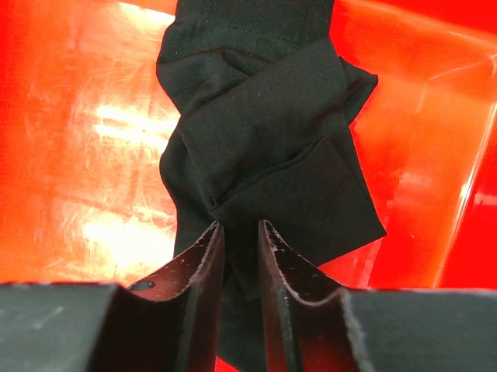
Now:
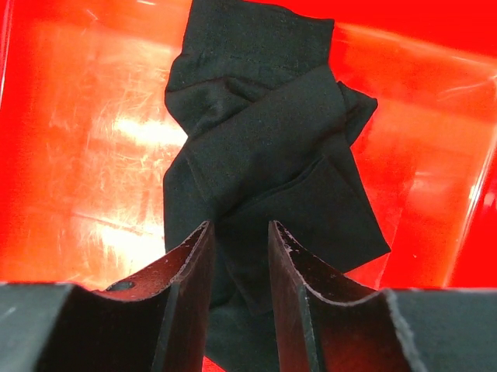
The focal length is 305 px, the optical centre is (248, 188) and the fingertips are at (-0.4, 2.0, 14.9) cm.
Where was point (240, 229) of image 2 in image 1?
[237, 210]
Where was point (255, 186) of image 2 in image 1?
[253, 164]
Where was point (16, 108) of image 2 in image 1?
out of view
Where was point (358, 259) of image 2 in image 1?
[354, 242]
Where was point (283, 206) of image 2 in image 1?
[281, 187]
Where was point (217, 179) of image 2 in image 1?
[215, 156]
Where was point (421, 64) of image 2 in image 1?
[421, 40]
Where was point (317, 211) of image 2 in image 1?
[315, 193]
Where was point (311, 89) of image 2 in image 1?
[312, 63]
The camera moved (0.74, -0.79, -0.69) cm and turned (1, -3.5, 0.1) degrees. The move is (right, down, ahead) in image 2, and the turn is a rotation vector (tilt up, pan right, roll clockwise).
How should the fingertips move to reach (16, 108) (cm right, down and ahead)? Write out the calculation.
Same point in image 1: out of view, so can't triangulate
Depth by eye ≈ 15.8 cm
Right of the camera ≈ -12.2 cm
Down from the camera ≈ -4.2 cm
From the fingertips = (right, down, depth) − fingertips = (-12.2, -4.2, 15.8) − (-0.4, 2.0, 14.9) = (-11.8, -6.2, 0.9) cm
Between the fingers? no
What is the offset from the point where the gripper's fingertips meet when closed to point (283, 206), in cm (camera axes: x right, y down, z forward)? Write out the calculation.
Same point in image 1: (281, 187)
Lens distortion: small
Corrected for the turn = (281, 187) rotated by (-1, 3.5, -0.1) degrees = (300, 192)
Parallax in x = 300 − 283 = 17 px
Pixels from centre = 300 − 248 = 52 px
Depth = (focal length × move right − pixels from centre × move ahead) / parallax = (305 × 0.74 − 52 × (-0.69)) / 17 = (225.7 − (-35.88)) / 17 = 261.58 / 17 = 15.4 cm
Right of the camera = (x − centre x) × depth / focal length = (283 − 248) × 15.4 / 305 = 1.8 cm
Down from the camera = (y − centre y) × depth / focal length = (206 − 188) × 15.4 / 305 = 0.9 cm
From the fingertips = (right, down, depth) − fingertips = (1.8, 0.9, 15.4) − (-0.4, 2.0, 14.9) = (2.2, -1.1, 0.5) cm
Between the fingers? maybe
